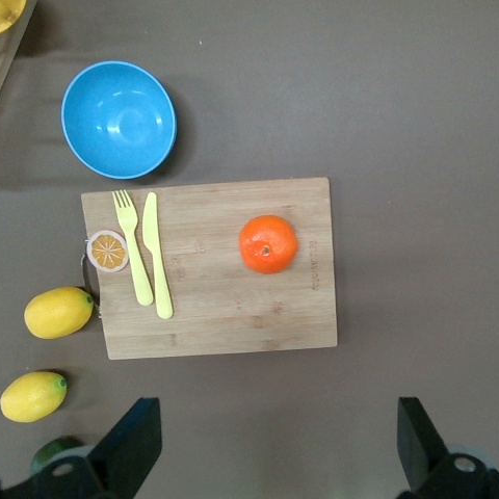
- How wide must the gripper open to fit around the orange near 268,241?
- 2.8 inches
